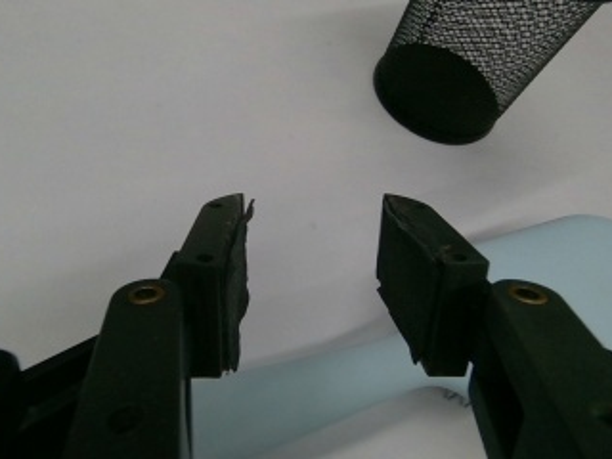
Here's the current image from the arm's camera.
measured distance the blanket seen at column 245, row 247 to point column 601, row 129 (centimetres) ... not in the image
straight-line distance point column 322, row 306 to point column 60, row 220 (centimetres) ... 12.0
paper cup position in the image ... not in frame
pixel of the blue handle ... column 341, row 381
